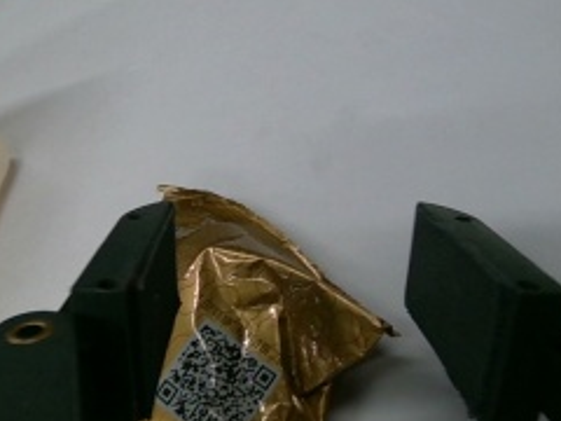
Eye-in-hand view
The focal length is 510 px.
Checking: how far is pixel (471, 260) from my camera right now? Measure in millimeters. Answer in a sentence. Relative to the camera, pixel (471, 260) sits at a depth of 78mm.
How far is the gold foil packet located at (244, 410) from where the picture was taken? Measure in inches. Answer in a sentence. Measured from the camera, the gold foil packet located at (244, 410) is 4.3in away.
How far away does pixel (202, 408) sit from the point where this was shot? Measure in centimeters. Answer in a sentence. Pixel (202, 408) sits 11.1cm from the camera.
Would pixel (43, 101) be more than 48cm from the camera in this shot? No.
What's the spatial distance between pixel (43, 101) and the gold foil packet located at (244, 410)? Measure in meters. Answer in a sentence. Pixel (43, 101) and the gold foil packet located at (244, 410) are 0.244m apart.
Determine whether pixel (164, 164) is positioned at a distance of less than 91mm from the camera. No.
